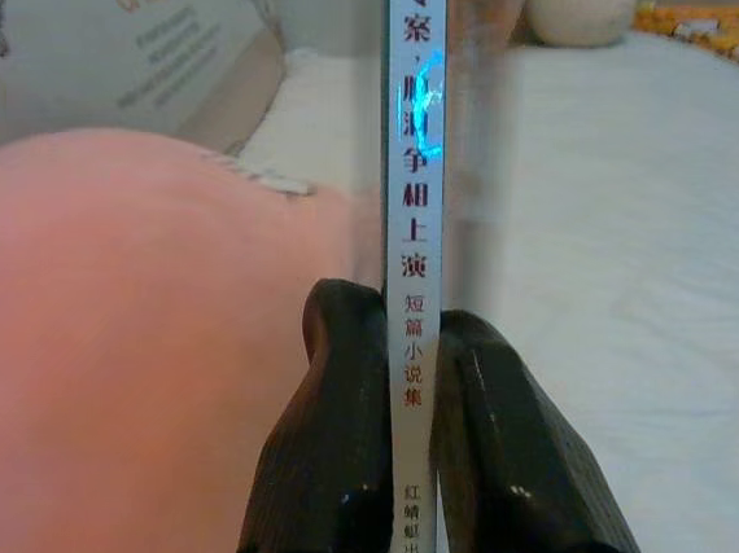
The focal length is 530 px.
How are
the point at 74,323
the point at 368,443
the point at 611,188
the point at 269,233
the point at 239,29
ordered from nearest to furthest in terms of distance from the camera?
the point at 368,443
the point at 74,323
the point at 269,233
the point at 611,188
the point at 239,29

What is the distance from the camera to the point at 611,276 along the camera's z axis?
0.424 m

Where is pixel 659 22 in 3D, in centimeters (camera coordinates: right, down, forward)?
(61.2, -53.7, 111.2)

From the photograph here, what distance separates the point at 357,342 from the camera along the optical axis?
0.075m

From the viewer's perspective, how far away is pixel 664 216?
0.505 meters

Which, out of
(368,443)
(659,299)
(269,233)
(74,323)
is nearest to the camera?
(368,443)

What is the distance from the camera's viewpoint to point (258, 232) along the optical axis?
272 millimetres

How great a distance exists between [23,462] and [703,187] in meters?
0.624

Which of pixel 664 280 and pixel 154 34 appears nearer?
pixel 664 280

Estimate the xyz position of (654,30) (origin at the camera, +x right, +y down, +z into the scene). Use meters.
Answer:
(0.605, -0.523, 1.118)

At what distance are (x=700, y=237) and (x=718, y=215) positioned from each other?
5.4cm

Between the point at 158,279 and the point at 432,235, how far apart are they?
15.4cm

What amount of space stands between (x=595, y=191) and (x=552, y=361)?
0.918 ft

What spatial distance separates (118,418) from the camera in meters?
0.155

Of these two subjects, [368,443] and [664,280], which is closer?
[368,443]

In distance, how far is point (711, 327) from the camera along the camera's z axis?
14.51 inches

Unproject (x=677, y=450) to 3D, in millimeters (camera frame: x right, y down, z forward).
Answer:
(167, 94, 285)

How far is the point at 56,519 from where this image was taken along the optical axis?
131 millimetres

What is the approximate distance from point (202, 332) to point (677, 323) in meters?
0.332

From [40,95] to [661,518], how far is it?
502mm

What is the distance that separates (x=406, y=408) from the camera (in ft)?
0.271

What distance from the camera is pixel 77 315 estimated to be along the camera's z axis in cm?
17.0

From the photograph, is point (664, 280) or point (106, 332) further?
point (664, 280)
